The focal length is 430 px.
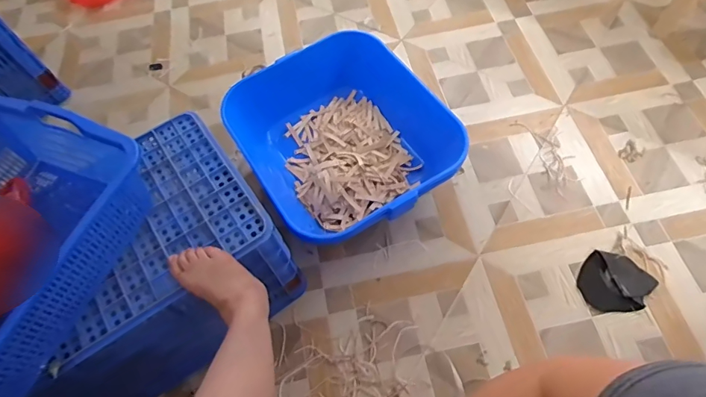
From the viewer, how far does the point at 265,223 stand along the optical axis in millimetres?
829

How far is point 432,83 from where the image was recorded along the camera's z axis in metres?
1.473

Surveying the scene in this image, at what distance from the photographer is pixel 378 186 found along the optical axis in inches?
47.10

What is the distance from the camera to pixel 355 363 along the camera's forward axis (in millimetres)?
1028

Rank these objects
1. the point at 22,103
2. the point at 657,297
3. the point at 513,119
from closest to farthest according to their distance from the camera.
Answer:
the point at 22,103
the point at 657,297
the point at 513,119

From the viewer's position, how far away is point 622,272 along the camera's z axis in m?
1.074

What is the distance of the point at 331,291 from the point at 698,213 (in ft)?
3.269

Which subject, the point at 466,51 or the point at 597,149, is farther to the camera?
the point at 466,51

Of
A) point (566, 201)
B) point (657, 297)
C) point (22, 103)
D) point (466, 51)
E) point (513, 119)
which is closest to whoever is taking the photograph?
point (22, 103)

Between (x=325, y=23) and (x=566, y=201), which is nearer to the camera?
(x=566, y=201)

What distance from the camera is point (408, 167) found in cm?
126.1

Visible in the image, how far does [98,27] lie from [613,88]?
6.318 feet

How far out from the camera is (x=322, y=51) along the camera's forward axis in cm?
139.6

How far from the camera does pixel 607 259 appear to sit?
1096 mm

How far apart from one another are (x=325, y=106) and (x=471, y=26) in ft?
2.101

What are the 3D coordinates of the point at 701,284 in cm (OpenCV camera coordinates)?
(87.2, 21.6, 107.2)

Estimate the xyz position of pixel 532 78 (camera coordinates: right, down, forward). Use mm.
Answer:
(596, -398, 1423)

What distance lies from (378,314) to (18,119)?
873 millimetres

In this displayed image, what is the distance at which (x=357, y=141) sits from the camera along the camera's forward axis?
128.4 cm

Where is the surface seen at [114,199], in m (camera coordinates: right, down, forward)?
(-0.452, 0.002, 0.813)

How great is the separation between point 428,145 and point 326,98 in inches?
15.68

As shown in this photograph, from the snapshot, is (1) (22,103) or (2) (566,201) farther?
(2) (566,201)

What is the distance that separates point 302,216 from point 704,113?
1.273 m
